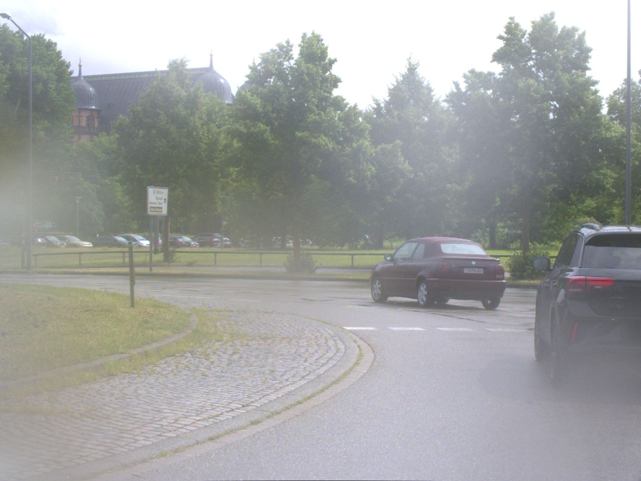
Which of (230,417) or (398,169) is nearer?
(230,417)

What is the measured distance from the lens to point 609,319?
12.2 meters

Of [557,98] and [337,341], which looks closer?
[337,341]

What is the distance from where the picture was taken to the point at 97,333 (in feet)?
49.5

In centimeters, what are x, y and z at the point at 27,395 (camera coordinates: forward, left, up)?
(1040, 222, -117)

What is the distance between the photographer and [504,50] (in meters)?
46.2

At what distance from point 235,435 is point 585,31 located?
3904 centimetres

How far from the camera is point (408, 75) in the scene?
60.5 metres

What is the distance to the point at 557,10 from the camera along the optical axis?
4754cm

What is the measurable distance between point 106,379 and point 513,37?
1438 inches

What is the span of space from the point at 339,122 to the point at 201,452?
143ft

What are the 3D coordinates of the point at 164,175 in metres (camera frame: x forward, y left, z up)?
(64.17, 7.28, 3.02)

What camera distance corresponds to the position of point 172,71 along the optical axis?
64920mm

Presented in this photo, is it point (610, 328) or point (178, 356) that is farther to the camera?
point (178, 356)

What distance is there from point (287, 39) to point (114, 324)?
3870 centimetres

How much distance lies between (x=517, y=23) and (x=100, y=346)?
35.4 metres

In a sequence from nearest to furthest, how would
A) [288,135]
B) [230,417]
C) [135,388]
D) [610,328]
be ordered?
[230,417] → [135,388] → [610,328] → [288,135]

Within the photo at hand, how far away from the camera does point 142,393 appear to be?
11115 millimetres

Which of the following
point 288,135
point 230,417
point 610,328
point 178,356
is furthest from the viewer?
point 288,135

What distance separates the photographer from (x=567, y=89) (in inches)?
1822

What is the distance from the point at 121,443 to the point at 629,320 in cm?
531

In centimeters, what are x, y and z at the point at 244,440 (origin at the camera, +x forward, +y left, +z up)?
(921, 51, -133)

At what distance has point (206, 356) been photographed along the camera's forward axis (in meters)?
14.2
